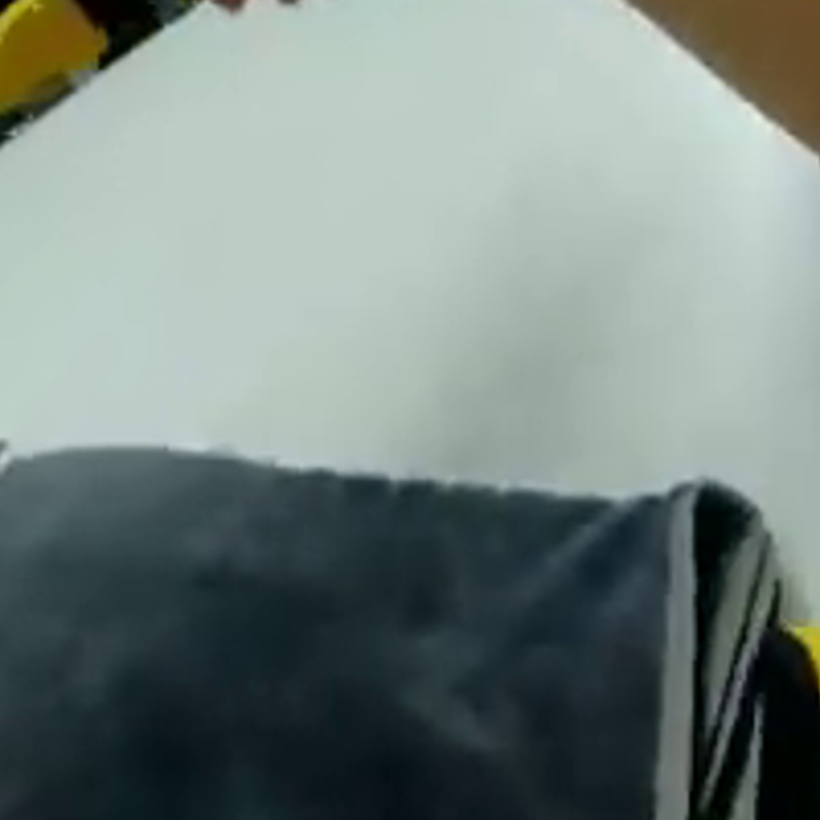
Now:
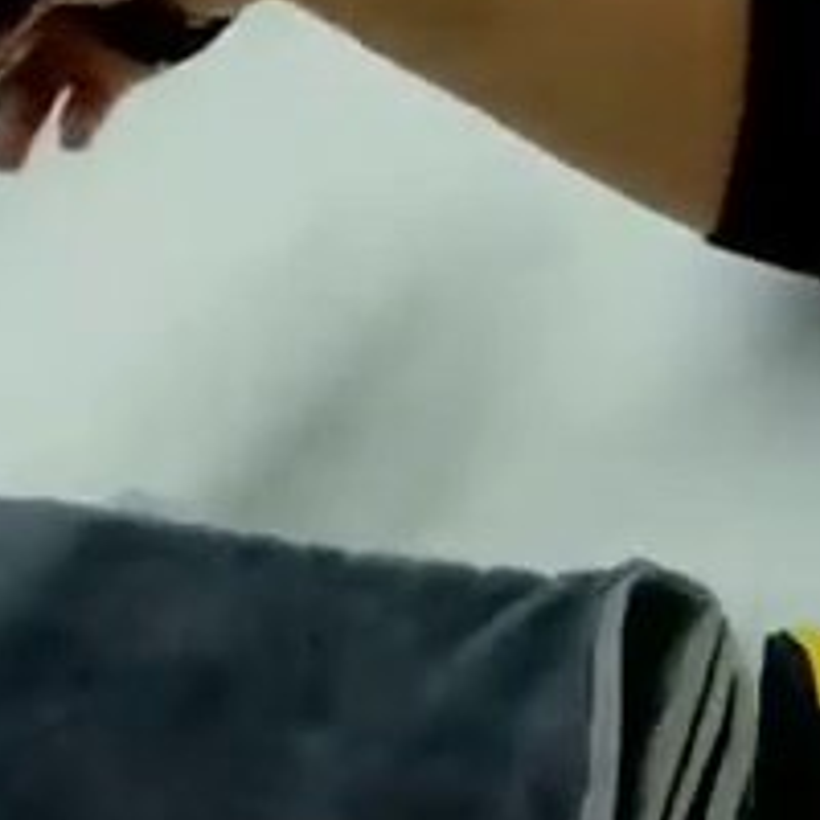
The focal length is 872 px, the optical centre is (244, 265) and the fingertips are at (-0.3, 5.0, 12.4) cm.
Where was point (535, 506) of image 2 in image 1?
[600, 451]
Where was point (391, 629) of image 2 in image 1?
[486, 545]
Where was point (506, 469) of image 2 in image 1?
[574, 421]
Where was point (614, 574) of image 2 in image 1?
[674, 494]
